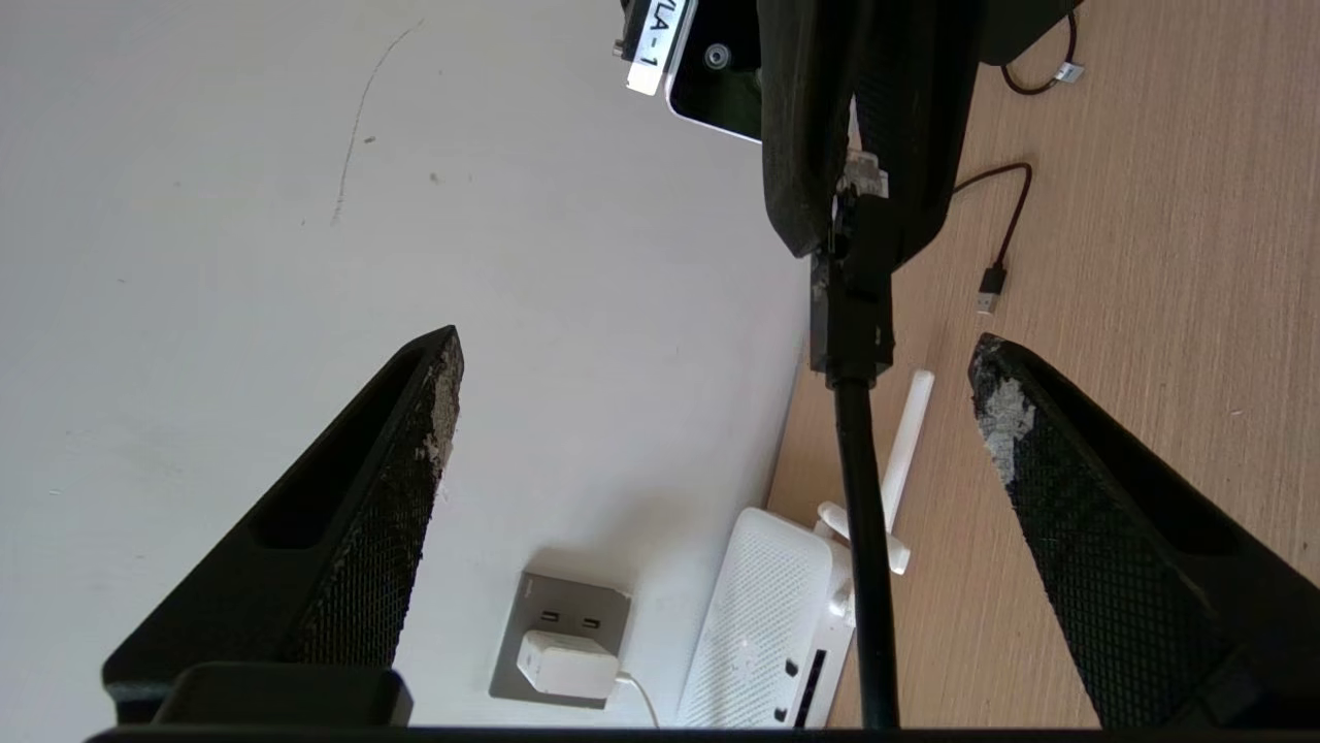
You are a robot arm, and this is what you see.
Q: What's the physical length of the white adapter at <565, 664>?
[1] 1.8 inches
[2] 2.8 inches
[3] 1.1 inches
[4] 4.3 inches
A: [2]
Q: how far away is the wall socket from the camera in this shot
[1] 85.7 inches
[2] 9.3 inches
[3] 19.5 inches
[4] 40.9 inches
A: [3]
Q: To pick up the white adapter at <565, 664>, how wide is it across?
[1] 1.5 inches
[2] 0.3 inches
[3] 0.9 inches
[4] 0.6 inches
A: [1]
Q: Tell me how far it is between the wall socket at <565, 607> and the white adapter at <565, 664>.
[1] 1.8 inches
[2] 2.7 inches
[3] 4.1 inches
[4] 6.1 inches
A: [1]
